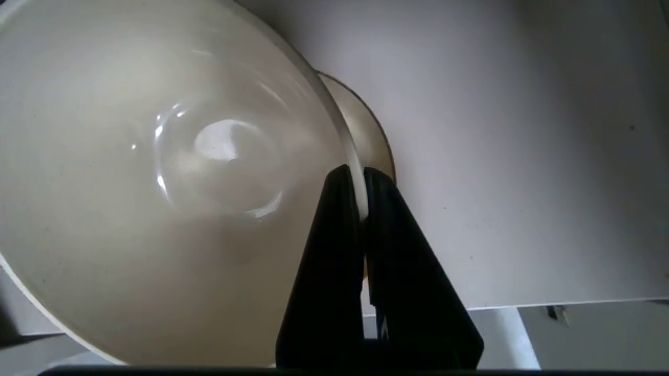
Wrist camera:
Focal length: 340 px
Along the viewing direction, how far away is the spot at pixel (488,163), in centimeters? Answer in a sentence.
The spot at pixel (488,163) appears at a camera distance of 18.4 cm.
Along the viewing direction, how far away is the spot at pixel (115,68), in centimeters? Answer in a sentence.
The estimated depth of the spot at pixel (115,68) from the camera is 14.9 cm.
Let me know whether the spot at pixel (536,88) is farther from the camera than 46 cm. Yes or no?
no
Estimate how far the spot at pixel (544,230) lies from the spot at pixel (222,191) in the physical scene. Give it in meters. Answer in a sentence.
The estimated distance from the spot at pixel (544,230) to the spot at pixel (222,191) is 0.168 m.
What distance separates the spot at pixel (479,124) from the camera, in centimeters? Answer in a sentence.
The depth of the spot at pixel (479,124) is 18.8 cm.
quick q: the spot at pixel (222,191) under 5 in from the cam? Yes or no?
no
